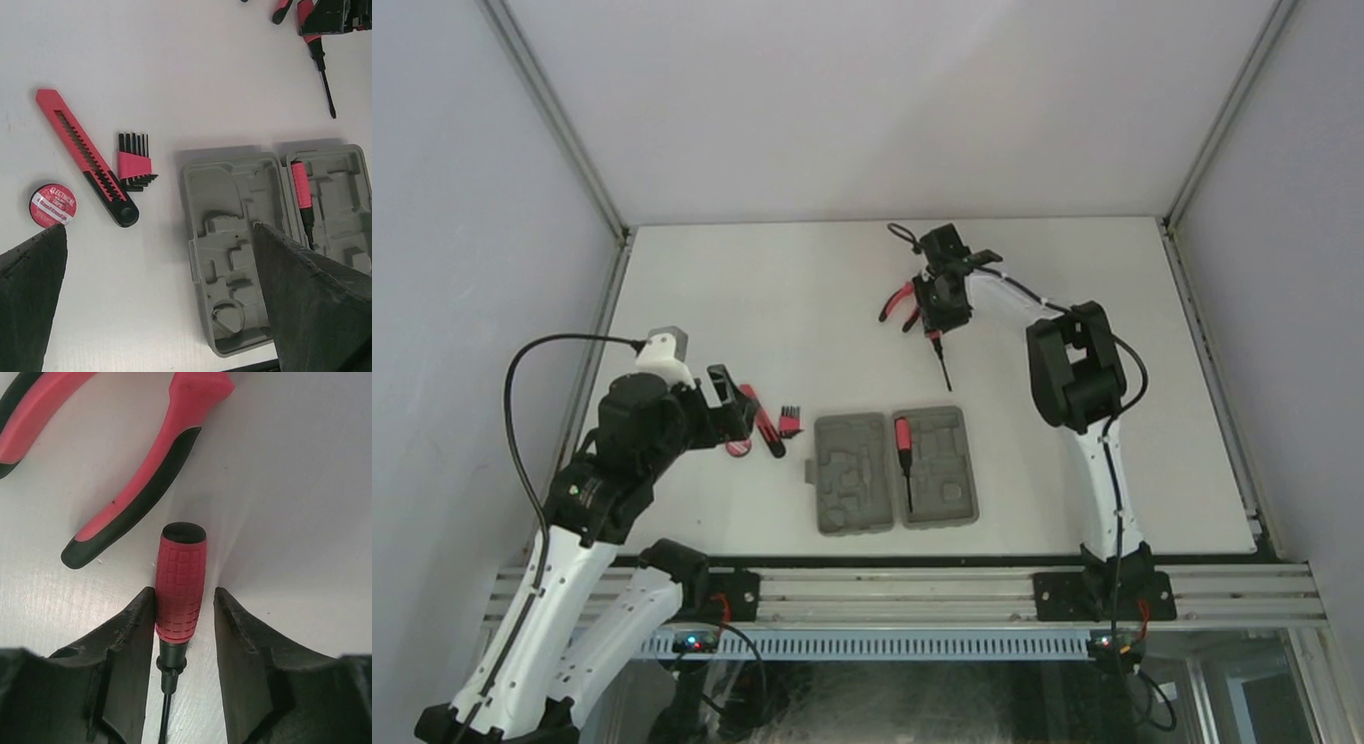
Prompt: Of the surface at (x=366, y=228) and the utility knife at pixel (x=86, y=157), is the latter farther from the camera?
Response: Nope

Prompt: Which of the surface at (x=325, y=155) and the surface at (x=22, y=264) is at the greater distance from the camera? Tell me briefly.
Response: I think the surface at (x=325, y=155).

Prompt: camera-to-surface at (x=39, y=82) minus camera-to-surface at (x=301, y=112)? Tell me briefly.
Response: Estimated -119 mm.

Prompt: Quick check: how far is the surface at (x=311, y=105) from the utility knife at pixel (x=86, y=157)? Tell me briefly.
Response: Just about 303 mm.

